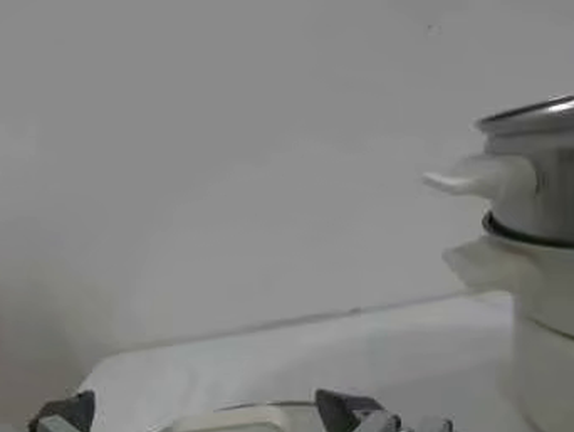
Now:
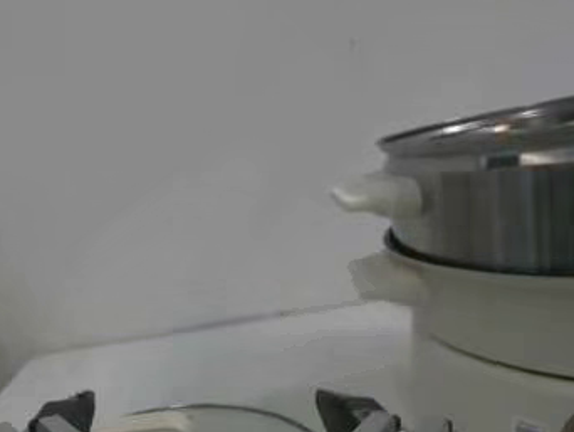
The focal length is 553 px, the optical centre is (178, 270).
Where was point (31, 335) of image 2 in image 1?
[101, 333]
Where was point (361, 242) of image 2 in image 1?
[441, 233]
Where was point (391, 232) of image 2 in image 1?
[491, 217]
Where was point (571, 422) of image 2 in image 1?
out of view
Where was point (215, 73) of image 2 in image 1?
[284, 63]
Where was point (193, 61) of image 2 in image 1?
[261, 52]
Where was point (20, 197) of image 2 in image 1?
[90, 196]
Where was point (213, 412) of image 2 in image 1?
[296, 408]
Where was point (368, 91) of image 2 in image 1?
[446, 74]
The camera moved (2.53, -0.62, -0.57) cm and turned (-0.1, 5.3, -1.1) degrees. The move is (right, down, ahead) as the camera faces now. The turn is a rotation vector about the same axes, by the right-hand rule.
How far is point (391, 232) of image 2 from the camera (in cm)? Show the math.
In image 1: (491, 217)
Lens distortion: small
Without the rotation = (491, 217) rotated by (0.1, -5.3, 1.1) degrees = (428, 224)
Shift in x = 428 − 391 = 37 px
Pixels from centre = 428 − 178 = 250 px
Depth = (focal length × move right − pixels from centre × move ahead) ÷ shift = (553 × 2.53 − 250 × (-0.57)) ÷ 37 = (1399.09 − (-142.5)) ÷ 37 = 1541.59 ÷ 37 = 41.7 cm
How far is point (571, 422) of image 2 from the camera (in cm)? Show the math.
In image 1: out of view, so can't triangulate
Depth ≈ 28.3 cm
